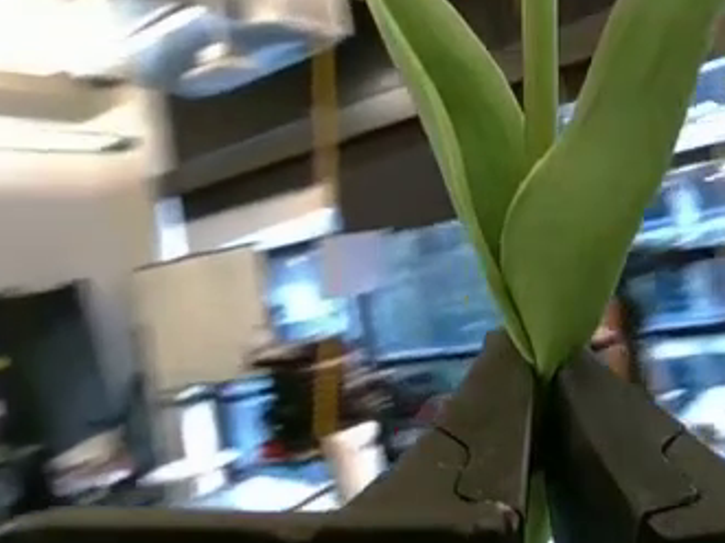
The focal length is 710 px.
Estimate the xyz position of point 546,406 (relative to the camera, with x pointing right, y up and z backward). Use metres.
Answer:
(0.023, -0.017, -0.087)

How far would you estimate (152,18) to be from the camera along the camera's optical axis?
10.826 ft

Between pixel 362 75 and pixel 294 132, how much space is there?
594 millimetres

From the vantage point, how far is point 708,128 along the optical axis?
306.2 cm

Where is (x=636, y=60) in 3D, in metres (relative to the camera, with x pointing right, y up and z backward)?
(0.035, 0.027, -0.086)

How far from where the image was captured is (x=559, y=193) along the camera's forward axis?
3.56 inches

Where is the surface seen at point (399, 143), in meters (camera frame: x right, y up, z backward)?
(0.216, 0.722, -3.988)

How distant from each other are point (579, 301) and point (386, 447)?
8.460 feet

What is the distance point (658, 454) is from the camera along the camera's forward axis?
0.209 ft

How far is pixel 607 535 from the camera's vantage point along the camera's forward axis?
67mm

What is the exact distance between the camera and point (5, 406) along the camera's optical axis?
9.396 feet

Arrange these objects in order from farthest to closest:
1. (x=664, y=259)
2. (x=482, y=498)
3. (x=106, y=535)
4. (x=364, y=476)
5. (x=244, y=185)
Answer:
(x=244, y=185), (x=364, y=476), (x=664, y=259), (x=482, y=498), (x=106, y=535)

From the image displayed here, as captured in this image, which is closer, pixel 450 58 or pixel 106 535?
pixel 106 535

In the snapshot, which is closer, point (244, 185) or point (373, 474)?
point (373, 474)

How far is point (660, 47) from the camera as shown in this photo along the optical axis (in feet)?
0.277

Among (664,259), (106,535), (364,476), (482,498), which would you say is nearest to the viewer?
(106,535)

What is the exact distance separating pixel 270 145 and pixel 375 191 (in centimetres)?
82.0

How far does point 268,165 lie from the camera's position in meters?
4.560

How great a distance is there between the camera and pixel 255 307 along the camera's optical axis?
437.4 centimetres

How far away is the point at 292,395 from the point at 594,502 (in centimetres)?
276.0

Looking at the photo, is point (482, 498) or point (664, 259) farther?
point (664, 259)

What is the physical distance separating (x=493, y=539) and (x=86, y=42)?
3930mm

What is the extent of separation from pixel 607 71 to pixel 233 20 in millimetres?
3507
